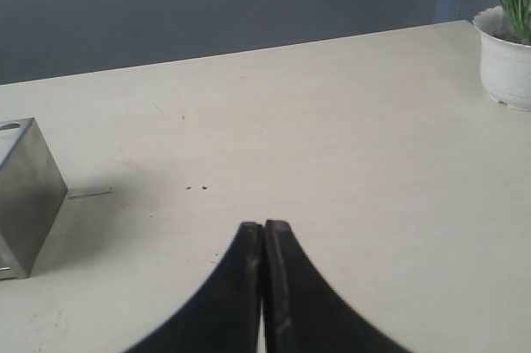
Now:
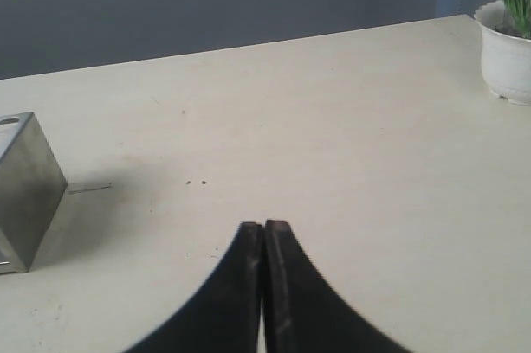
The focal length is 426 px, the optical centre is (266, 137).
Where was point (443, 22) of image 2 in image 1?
[441, 28]
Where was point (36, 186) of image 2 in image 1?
[36, 191]
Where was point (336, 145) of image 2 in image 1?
[336, 150]
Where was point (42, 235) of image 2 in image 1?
[42, 241]
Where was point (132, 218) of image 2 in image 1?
[133, 223]
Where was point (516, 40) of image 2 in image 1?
[515, 46]
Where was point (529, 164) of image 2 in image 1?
[529, 170]
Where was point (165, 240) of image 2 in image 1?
[165, 246]
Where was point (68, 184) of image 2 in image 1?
[69, 190]
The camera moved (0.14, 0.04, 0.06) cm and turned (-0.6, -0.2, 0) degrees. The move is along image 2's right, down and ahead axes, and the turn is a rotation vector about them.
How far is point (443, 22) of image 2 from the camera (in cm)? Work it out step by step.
Same point in image 1: (441, 28)
Lens distortion: small
With the camera's turn undone = (441, 28) rotated by (0.6, 0.2, 0) degrees = (443, 23)
Parallax in y = 23 - 22 = 1 px, too small to triangulate
Estimated depth ~ 64.8 cm
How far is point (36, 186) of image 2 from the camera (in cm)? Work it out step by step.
Same point in image 1: (36, 191)
Lens distortion: small
With the camera's turn undone = (36, 191) rotated by (0.6, 0.2, 0) degrees = (38, 186)
Parallax in x = 38 - 36 = 2 px, too small to triangulate
Estimated depth ~ 37.5 cm
